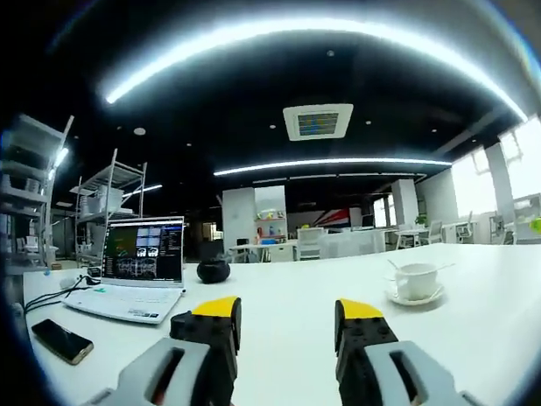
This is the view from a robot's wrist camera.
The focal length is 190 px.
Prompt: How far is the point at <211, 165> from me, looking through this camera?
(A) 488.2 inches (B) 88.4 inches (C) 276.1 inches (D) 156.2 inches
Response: (D) 156.2 inches

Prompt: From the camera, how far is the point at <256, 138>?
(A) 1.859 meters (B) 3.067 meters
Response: (B) 3.067 meters

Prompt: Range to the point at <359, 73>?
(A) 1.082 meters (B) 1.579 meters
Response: (B) 1.579 meters

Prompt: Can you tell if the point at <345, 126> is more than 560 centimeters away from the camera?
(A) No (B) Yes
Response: (A) No

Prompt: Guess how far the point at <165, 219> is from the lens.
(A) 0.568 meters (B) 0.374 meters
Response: (A) 0.568 meters

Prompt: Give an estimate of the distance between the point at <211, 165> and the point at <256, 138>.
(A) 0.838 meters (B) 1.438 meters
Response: (B) 1.438 meters

